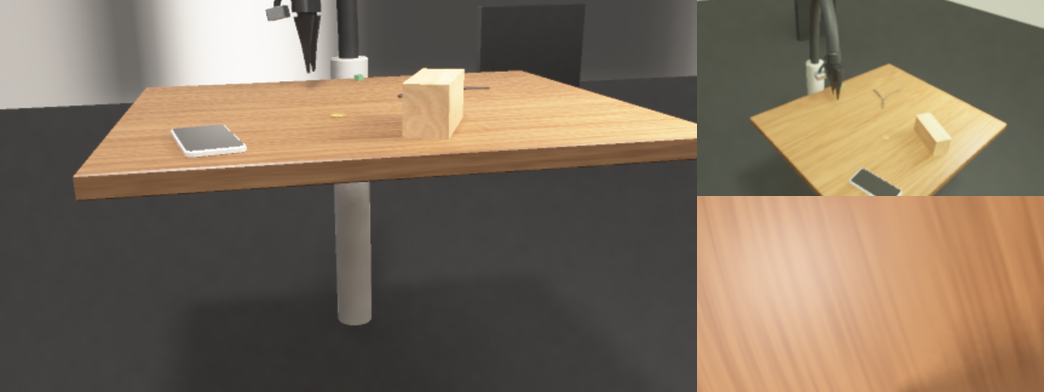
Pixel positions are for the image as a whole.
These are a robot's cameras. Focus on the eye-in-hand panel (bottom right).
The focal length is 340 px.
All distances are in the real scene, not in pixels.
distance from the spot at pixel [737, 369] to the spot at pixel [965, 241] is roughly 0.117 meters
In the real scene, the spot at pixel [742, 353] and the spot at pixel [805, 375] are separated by 0.033 meters, point to point.
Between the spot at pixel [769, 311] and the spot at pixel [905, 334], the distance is 0.059 meters.
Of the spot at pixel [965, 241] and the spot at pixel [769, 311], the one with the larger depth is the spot at pixel [769, 311].
